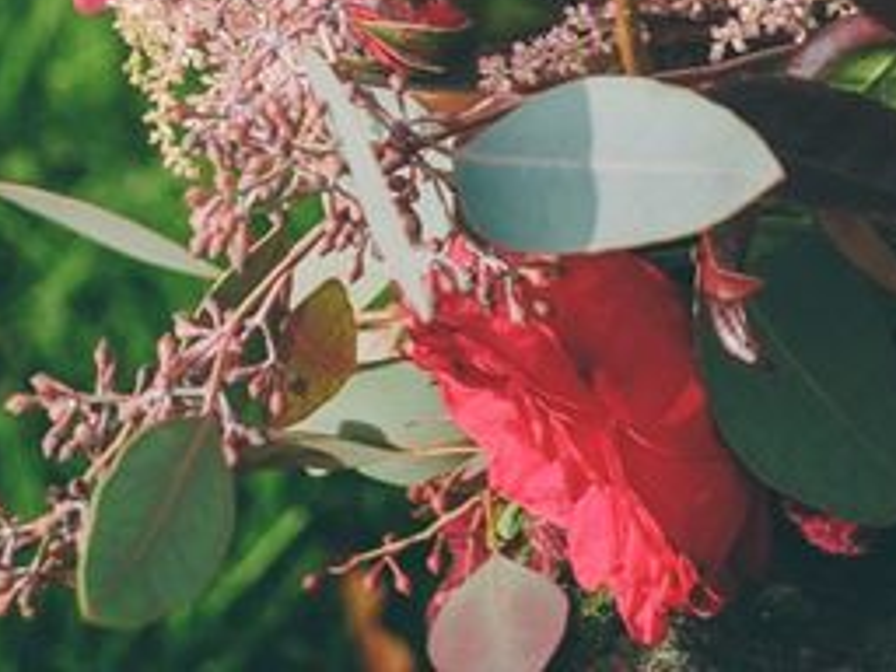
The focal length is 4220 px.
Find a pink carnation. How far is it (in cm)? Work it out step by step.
Location: (603, 432)
Opposite edges: (460, 292), (719, 603)
Apparent size = √((719 − 460)² + (603 − 292)²) = 405 px
Real size ≈ 7.0 cm
Distance = focal length × real size ÷ apparent size = 4220 × 7.0 ÷ 405 = 72.9 cm
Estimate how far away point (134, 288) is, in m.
1.012
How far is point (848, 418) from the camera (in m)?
0.739
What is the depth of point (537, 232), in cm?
66.8
